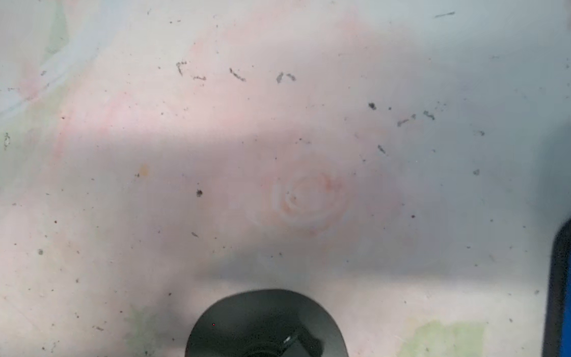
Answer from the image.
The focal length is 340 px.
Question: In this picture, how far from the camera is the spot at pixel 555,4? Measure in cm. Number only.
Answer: 17.4

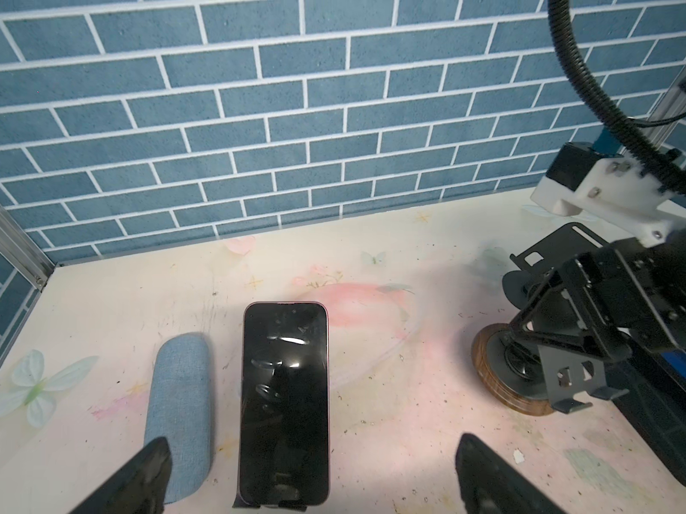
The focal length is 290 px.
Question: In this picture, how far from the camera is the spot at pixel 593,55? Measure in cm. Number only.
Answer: 54.2

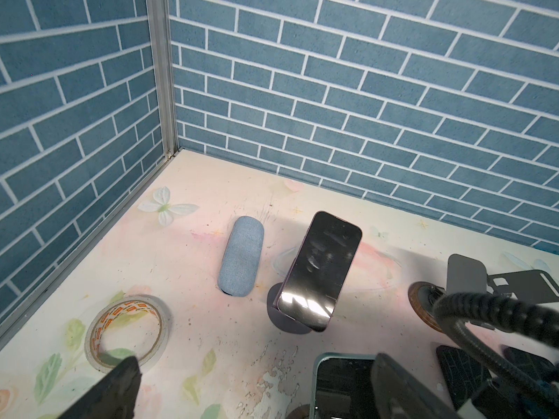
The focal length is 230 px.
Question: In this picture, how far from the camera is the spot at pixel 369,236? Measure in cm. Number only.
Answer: 54.6

